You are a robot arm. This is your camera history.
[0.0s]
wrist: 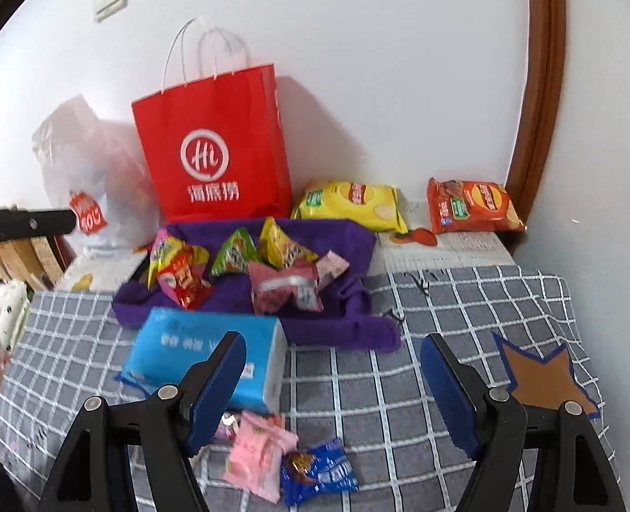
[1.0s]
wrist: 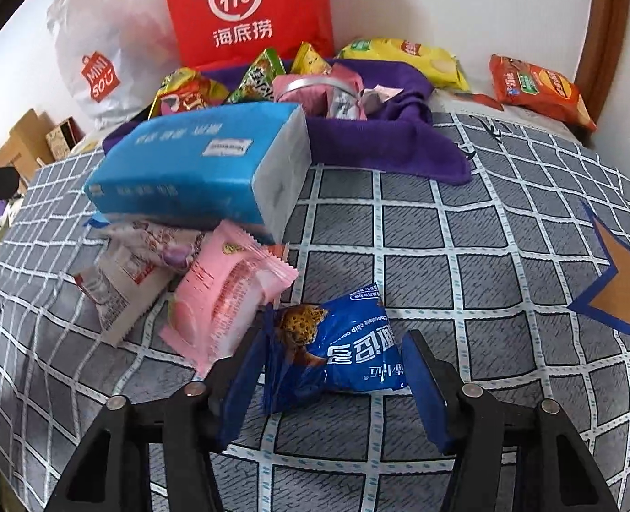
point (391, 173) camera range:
197 millimeters
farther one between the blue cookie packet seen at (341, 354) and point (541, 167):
point (541, 167)
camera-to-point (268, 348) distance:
108 millimeters
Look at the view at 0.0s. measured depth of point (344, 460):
191 millimeters
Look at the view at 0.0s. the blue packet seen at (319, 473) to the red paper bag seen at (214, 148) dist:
420 millimeters
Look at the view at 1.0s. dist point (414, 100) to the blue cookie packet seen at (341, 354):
196 millimeters
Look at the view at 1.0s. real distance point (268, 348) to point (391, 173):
152 millimeters
